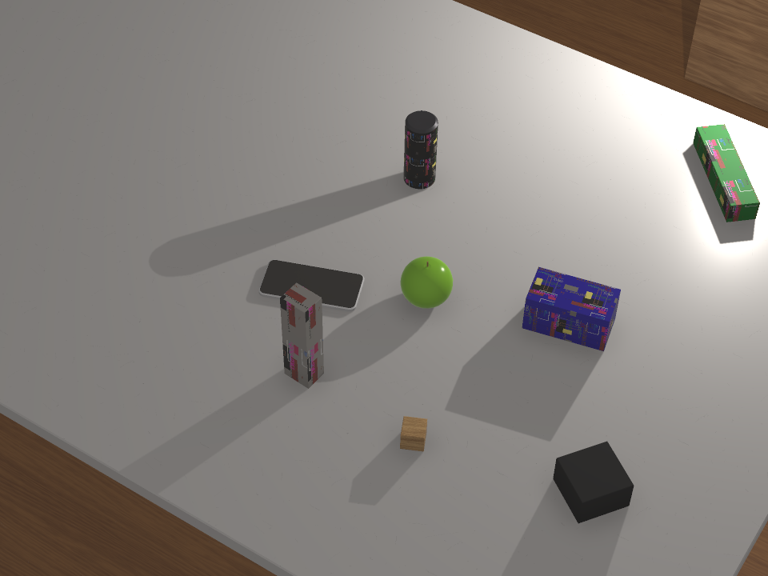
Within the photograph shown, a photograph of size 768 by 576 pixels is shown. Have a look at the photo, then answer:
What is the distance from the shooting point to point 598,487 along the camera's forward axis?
82.18 inches

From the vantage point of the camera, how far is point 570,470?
2.106m

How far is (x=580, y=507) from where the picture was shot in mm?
2083

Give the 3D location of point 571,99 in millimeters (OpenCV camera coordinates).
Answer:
(329, -331, 2683)

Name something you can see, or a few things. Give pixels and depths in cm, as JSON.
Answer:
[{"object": "phone", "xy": [315, 279], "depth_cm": 238.9}]

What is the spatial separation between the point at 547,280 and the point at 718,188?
0.394 metres

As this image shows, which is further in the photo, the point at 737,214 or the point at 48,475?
the point at 48,475

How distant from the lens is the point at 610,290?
7.538 ft

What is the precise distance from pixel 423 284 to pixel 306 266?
209mm

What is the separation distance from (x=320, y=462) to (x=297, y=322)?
0.202 meters

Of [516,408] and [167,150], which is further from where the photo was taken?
[167,150]

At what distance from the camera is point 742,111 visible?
13.013ft

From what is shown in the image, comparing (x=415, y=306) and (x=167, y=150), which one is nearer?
(x=415, y=306)

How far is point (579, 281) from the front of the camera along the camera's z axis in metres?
2.310

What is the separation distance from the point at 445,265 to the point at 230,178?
431 millimetres

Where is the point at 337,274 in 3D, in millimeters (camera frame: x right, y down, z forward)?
(-73, -21, 2396)

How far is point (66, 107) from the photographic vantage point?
2.655m

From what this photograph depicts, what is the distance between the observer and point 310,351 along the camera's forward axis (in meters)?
2.203
